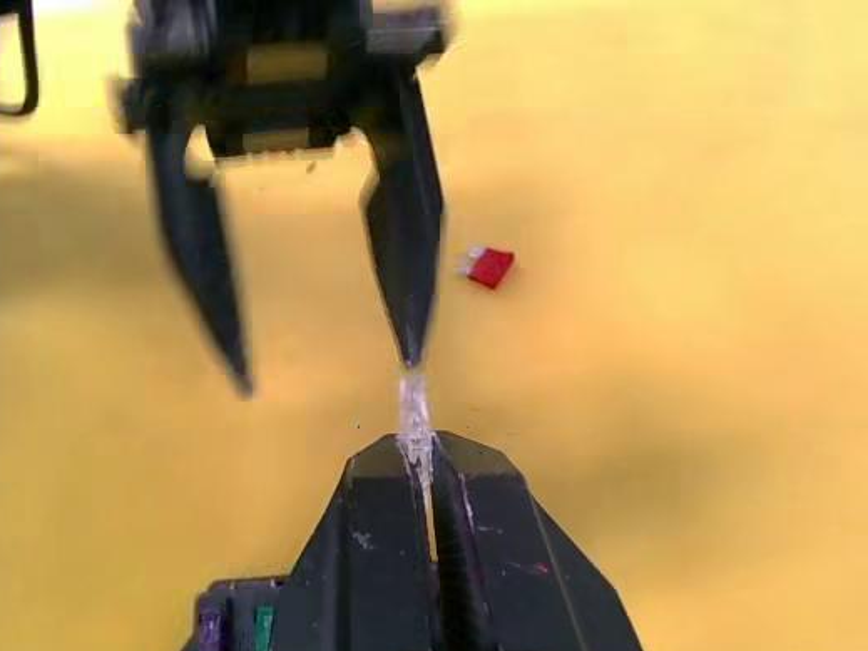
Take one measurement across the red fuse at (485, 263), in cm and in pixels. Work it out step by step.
True span ~ 1.8 cm
Opposite edges: (467, 254), (506, 274)
Apparent span = sqrt((506 - 467)**2 + (274 - 254)**2) = 44 px
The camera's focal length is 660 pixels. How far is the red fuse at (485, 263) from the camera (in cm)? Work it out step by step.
Distance from the camera = focal length * true span / apparent span = 660 * 1.8 / 44 = 27.0 cm
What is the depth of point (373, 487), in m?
0.074
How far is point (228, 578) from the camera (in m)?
0.201
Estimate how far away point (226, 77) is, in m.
0.154
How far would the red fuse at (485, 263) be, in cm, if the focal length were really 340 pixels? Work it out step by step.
Distance from the camera = focal length * true span / apparent span = 340 * 1.8 / 44 = 13.9 cm
